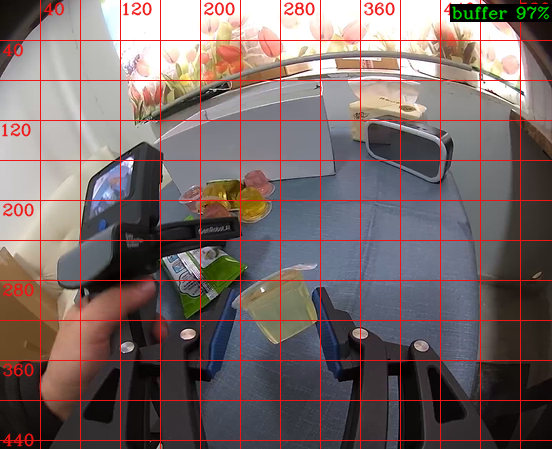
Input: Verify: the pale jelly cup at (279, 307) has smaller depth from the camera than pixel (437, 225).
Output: Yep.
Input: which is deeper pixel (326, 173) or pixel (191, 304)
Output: pixel (326, 173)
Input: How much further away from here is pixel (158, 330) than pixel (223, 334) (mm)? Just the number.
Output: 40
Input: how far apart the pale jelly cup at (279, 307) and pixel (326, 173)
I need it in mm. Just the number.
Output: 242
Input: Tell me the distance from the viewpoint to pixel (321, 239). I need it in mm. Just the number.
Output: 216
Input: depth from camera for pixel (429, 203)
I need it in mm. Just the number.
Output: 205
